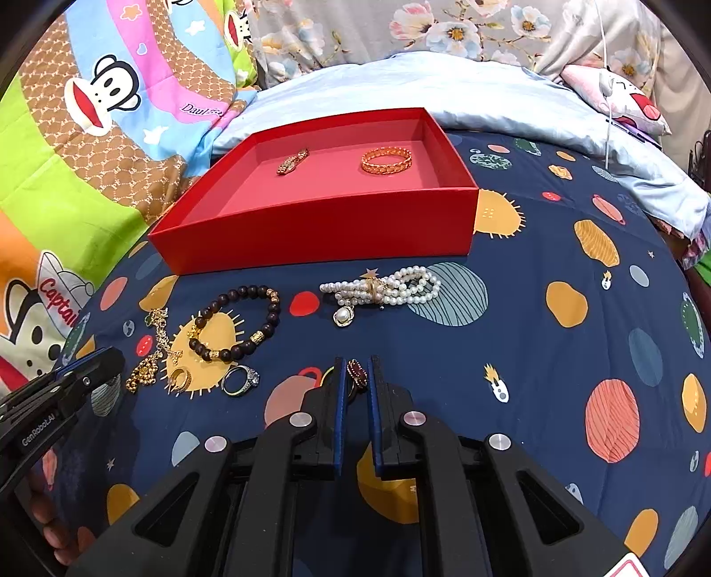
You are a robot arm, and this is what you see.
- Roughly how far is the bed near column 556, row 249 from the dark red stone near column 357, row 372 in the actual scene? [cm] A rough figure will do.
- Approximately 17 centimeters.
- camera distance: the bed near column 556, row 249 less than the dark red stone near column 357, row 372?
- No.
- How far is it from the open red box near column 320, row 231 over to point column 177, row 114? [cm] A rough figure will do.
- Approximately 58 centimeters.
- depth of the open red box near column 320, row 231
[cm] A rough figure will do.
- Approximately 17 centimeters.
